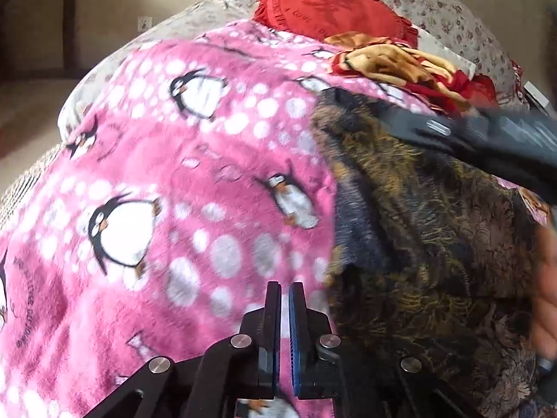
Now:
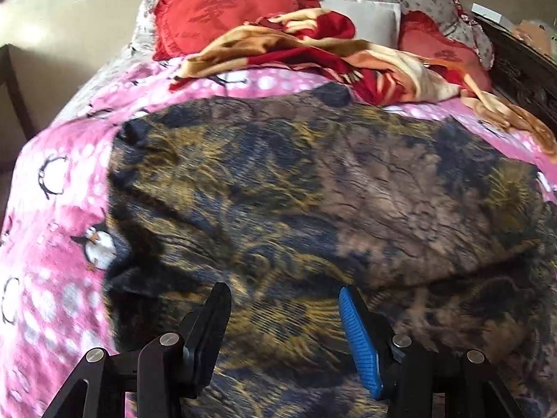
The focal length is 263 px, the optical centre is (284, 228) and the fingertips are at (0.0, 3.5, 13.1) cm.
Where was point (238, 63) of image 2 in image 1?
[398, 82]
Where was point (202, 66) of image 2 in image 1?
[373, 69]
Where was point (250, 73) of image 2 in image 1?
[404, 95]
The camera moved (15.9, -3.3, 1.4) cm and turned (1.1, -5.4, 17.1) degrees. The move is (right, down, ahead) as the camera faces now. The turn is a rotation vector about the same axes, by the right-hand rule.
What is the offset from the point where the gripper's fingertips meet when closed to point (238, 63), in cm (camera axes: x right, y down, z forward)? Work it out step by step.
In image 1: (398, 82)
Lens distortion: too large to triangulate
Estimated depth ≈ 24.7 cm
Right of the camera ≈ -5.1 cm
Down from the camera ≈ -18.3 cm
Offset = (right, down, depth) − fingertips = (-5.1, -18.3, 24.7) − (0.0, 3.5, 13.1) = (-5.1, -21.8, 11.6) cm
Is that point where the fingertips would close? no
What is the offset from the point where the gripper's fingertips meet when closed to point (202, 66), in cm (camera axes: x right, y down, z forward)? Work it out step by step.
In image 1: (373, 69)
Lens distortion: too large to triangulate
Estimated depth ≈ 23.7 cm
Right of the camera ≈ -8.9 cm
Down from the camera ≈ -17.8 cm
Offset = (right, down, depth) − fingertips = (-8.9, -17.8, 23.7) − (0.0, 3.5, 13.1) = (-8.9, -21.3, 10.6) cm
Is that point where the fingertips would close? no
